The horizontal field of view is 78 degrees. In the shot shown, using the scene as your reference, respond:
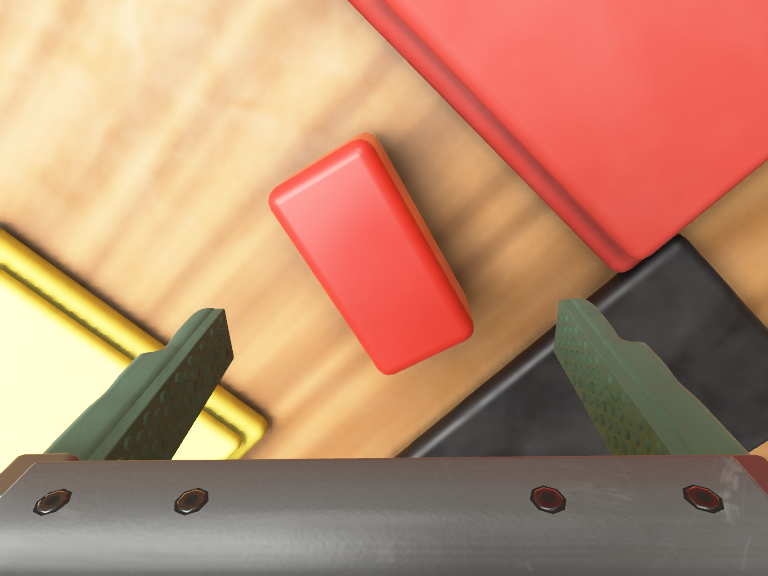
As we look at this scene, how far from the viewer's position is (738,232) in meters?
0.274

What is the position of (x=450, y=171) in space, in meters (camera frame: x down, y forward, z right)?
(-0.065, 0.268, 0.037)

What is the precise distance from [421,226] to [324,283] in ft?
0.190

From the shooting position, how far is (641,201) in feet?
0.769

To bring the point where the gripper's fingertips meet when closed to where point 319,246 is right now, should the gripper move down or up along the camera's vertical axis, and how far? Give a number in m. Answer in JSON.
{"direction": "up", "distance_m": 0.035}

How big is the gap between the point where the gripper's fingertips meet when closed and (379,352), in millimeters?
97

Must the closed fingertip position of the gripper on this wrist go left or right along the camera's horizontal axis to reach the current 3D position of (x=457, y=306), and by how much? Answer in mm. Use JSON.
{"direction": "right", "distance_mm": 36}

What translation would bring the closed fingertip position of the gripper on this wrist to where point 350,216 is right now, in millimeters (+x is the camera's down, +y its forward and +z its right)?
(-48, 66, -18)

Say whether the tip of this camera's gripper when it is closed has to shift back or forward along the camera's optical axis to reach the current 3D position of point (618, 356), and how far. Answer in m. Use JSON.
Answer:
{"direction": "back", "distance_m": 0.042}

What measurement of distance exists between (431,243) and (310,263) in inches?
2.51

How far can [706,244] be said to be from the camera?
0.278 m

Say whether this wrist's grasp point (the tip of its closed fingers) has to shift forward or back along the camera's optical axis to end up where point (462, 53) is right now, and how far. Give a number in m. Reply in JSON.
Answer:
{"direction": "forward", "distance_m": 0.050}

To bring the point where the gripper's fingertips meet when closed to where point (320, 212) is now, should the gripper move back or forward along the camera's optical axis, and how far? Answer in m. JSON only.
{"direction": "forward", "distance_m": 0.066}

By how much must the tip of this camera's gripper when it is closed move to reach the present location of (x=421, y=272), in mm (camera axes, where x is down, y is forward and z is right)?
(-22, 76, 17)

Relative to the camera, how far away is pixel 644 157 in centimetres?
22.6

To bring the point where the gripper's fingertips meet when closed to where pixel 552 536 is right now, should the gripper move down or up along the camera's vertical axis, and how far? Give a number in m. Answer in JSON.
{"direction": "down", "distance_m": 0.017}

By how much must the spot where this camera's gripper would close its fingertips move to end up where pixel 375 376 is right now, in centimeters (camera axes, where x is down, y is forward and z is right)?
(4.6, 15.9, -0.8)

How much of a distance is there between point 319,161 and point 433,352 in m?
0.115

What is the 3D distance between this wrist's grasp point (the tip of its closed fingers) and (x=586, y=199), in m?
0.135

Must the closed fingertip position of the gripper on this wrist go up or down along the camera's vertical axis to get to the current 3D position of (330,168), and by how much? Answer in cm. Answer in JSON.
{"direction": "up", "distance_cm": 7.0}
